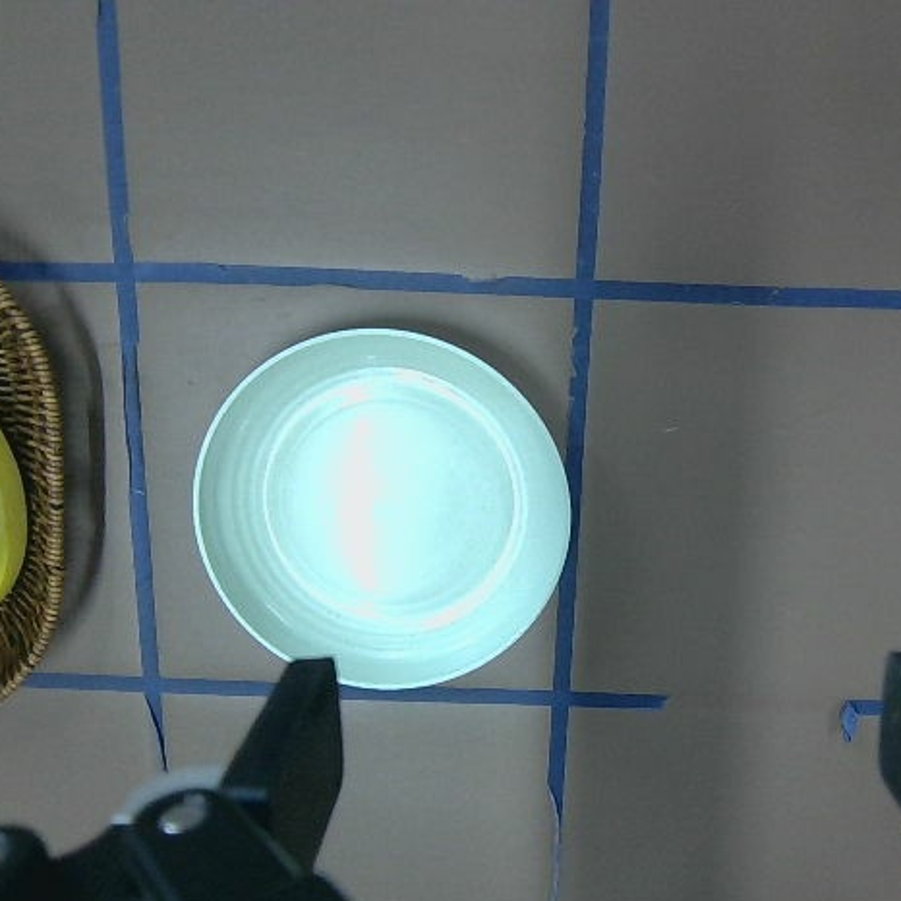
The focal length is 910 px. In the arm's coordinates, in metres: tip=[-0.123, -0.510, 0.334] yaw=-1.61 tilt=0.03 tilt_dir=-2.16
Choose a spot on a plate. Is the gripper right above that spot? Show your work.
Plate: pixel (383, 501)
Spot straight below the gripper: (562, 396)
Gap right in the picture ≈ -0.098 m
Gap up in the picture ≈ -0.055 m
Picture right, in the arm's axes = (cos(yaw), sin(yaw)) = (cos(-1.61), sin(-1.61)) = (-0.039, -0.999)
Picture up, in the arm's axes = (-sin(yaw), cos(yaw)) = (0.999, -0.039)
Move = gap right × picture right + gap up × picture up = -0.098 × (-0.039, -0.999) + (-0.055) × (0.999, -0.039) = (-0.051, 0.100) m
New position = tip + move = (-0.123, -0.510) + (-0.051, 0.100) = (-0.174, -0.410) m
Distance to move = √((-0.051)² + 0.100²) = 0.112 m
Lined up (within 0.02 m)? 0.112 ≥ 0.02, so no
